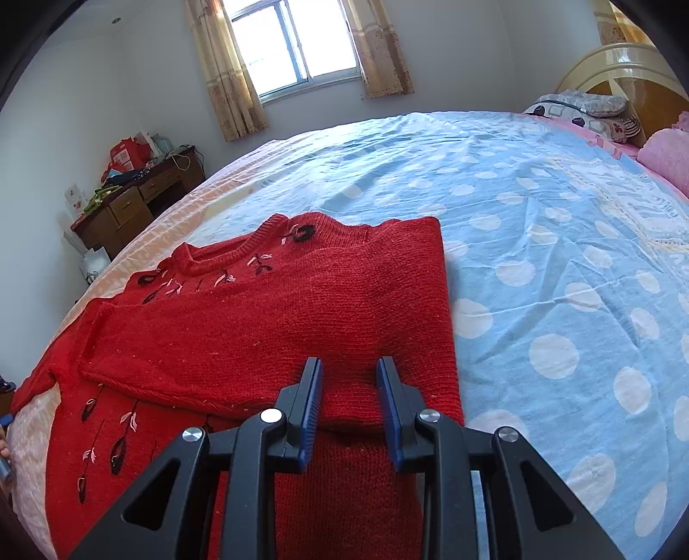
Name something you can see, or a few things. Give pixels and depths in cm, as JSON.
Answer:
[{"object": "pale blue polka-dot bedsheet", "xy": [559, 258], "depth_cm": 14.9}]

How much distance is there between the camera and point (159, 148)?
1663 mm

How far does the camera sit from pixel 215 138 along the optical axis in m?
1.779

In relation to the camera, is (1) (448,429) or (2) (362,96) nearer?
(1) (448,429)

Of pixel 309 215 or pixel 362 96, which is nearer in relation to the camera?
pixel 309 215

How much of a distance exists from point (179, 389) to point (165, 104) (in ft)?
8.879

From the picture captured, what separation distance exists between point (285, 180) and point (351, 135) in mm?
406

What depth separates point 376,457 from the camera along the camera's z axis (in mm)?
87

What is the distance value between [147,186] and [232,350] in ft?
6.482

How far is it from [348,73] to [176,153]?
1.501 m

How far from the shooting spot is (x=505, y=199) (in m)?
0.224

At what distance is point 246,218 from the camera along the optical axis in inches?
13.60

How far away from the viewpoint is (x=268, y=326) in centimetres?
14.4

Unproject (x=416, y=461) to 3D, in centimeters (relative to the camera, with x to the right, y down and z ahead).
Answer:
(1.9, 4.6, 6.2)

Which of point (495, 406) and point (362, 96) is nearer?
point (495, 406)

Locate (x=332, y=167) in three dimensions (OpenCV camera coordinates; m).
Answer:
(-0.026, -0.223, 0.421)

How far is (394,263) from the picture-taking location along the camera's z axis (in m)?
0.155

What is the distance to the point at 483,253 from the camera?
17.6 centimetres
